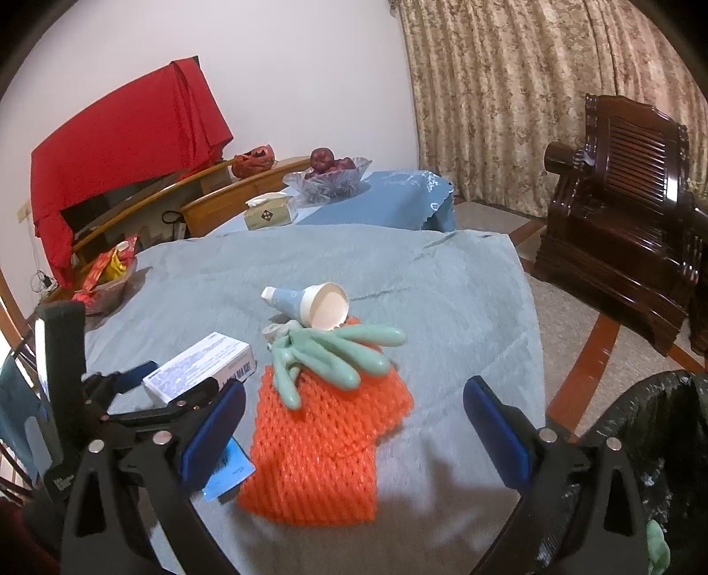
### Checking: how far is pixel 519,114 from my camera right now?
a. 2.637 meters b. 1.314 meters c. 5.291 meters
b

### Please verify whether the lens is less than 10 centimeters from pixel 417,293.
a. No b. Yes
a

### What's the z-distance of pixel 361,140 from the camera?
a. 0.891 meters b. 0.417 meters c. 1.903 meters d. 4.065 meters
c

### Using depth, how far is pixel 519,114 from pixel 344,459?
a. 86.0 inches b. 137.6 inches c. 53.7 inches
a

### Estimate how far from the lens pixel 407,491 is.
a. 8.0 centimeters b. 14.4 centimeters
b

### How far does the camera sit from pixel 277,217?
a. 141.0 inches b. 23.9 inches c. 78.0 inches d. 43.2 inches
b

